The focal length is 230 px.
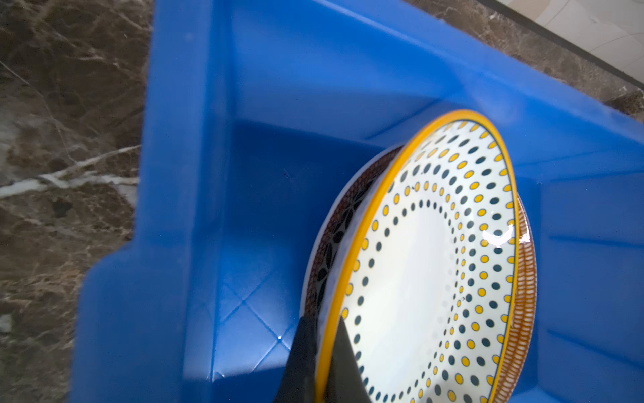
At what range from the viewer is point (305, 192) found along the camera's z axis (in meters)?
0.159

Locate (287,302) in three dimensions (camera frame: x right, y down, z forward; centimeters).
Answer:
(-2.1, 6.3, 15.2)

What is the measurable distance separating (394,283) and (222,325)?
4.24 inches

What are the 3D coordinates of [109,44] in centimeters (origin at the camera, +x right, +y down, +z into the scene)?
(-11.6, -8.2, 12.5)

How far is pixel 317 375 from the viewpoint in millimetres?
66

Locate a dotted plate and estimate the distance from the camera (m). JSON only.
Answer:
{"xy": [418, 279], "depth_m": 0.156}

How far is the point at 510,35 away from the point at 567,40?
0.521ft

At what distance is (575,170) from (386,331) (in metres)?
0.226

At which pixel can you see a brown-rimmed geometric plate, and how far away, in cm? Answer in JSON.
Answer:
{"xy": [525, 279], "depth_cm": 18.6}

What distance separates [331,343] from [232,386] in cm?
11.1

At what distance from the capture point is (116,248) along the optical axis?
12.5cm

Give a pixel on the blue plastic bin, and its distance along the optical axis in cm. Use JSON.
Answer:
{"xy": [181, 175], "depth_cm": 5.2}

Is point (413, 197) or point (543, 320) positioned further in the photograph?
point (543, 320)

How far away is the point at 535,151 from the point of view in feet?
0.559

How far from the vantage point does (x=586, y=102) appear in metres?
0.116

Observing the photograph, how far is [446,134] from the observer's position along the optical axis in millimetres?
123

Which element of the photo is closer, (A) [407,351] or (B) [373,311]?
(B) [373,311]

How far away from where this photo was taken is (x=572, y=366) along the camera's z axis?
0.730ft

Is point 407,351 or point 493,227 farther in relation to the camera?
point 493,227

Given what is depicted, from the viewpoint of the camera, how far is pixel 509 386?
0.574 ft
